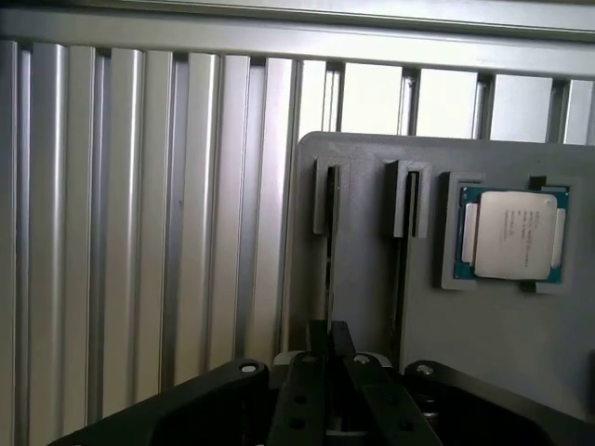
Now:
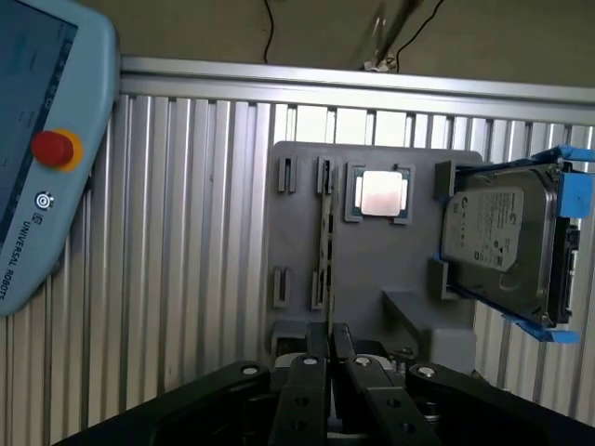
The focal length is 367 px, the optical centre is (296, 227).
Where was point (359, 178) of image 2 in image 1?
[472, 206]
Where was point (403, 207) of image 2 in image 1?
[557, 263]
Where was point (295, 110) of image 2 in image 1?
[339, 72]
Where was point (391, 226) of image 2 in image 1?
[527, 294]
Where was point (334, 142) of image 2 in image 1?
[414, 134]
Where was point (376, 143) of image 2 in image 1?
[498, 136]
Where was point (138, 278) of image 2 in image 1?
[44, 387]
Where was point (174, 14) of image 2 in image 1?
out of view
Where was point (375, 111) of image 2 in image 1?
[492, 74]
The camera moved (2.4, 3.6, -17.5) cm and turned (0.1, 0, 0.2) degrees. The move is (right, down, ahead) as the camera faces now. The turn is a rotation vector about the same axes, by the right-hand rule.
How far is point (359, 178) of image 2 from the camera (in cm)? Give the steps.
Match in image 1: (472, 206)
Lens distortion: small
With the camera's turn undone = (472, 206) rotated by (-0.1, 0, -0.2) degrees = (472, 206)
Shift in x = 472 - 359 = 113 px
Pixels from centre = 472 - 296 = 176 px
Depth = (focal length * move right - pixels from centre * move ahead) / shift = (367 * 2.4 - 176 * (-17.5)) / 113 = (880.8 - (-3080)) / 113 = 3960.8 / 113 = 35.1 cm
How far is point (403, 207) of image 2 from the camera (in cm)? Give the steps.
Match in image 1: (557, 263)
Lens distortion: small
With the camera's turn undone = (557, 263) rotated by (-0.1, 0, -0.2) degrees = (557, 263)
Shift in x = 557 - 403 = 154 px
Pixels from centre = 557 - 296 = 261 px
Depth = (focal length * move right - pixels from centre * move ahead) / shift = (367 * 2.4 - 261 * (-17.5)) / 154 = (880.8 - (-4567.5)) / 154 = 5448.3 / 154 = 35.4 cm
